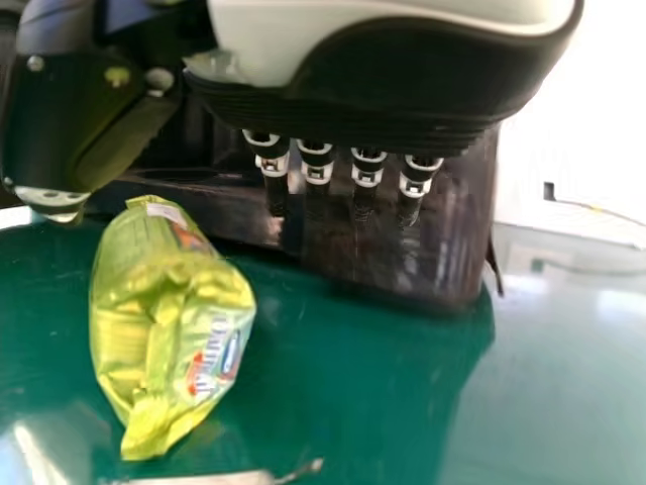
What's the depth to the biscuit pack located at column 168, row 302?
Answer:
9.8 centimeters
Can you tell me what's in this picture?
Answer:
A black and white robotic hand hangs above a glossy surface, with a yellow-green wrapped packet on the left and a dark boxy object behind the fingers.
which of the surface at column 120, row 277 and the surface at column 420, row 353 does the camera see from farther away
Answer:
the surface at column 420, row 353
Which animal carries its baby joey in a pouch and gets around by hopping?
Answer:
A kangaroo carries its joey in a pouch and hops around.
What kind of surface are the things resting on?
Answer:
A glossy green surface
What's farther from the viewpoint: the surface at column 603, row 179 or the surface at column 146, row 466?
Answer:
the surface at column 603, row 179
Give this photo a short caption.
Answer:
Robot hand near a shiny packet
